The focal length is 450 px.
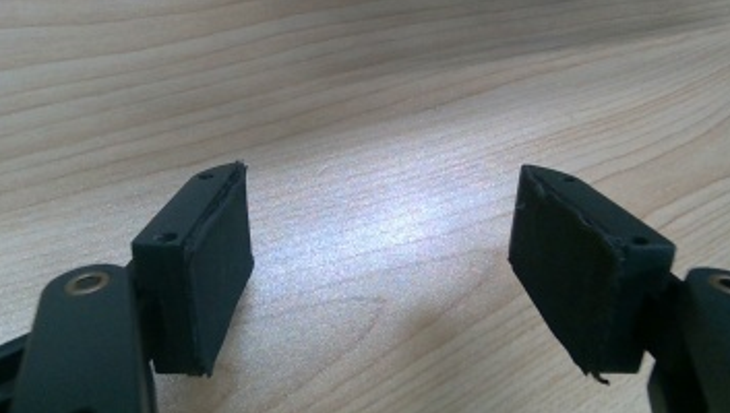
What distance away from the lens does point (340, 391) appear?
0.336 ft

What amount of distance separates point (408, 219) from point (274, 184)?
0.04 metres

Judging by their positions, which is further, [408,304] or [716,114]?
[716,114]

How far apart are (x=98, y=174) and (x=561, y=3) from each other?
0.21 metres

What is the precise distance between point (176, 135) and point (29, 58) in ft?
0.16

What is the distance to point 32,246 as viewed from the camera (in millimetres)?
100

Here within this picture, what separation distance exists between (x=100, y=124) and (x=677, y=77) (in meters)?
0.23

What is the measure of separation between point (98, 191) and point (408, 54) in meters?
0.11

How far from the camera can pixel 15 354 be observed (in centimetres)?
6.2

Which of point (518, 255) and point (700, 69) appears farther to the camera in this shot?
point (700, 69)

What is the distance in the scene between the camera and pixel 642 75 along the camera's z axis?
198 millimetres

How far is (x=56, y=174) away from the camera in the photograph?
0.11m

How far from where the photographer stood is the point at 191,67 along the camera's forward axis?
0.447ft

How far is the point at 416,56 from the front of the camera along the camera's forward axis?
0.542ft

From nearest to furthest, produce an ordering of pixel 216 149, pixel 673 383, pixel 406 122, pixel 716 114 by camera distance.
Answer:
pixel 673 383
pixel 216 149
pixel 406 122
pixel 716 114

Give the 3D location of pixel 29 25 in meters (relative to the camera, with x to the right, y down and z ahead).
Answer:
(-0.099, -0.054, 0.128)

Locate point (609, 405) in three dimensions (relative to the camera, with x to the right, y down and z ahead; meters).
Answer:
(0.064, 0.052, 0.118)

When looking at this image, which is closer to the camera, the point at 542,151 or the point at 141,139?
the point at 141,139

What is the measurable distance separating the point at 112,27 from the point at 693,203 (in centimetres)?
20.8

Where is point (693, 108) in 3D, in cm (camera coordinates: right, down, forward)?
(14.2, -4.3, 19.6)

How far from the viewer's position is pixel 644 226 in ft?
0.25

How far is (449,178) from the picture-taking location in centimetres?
14.2

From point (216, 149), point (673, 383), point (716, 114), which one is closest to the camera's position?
point (673, 383)
